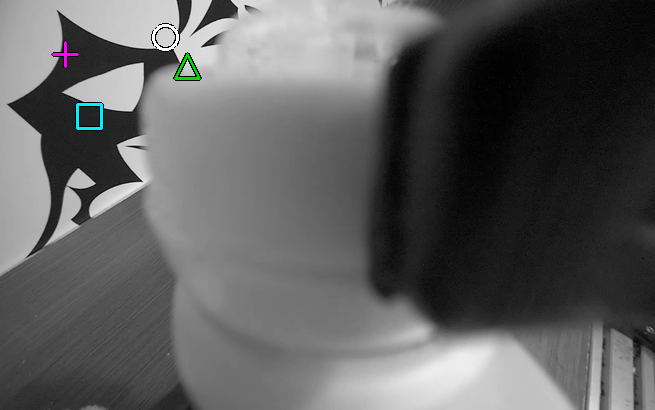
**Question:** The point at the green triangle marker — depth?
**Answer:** Approx. 45.4 cm.

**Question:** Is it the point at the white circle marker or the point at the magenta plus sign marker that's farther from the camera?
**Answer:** The point at the white circle marker.

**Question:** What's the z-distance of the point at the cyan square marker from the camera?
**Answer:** Approx. 37.7 cm.

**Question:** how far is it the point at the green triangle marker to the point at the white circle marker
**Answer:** Approx. 5.2 cm.

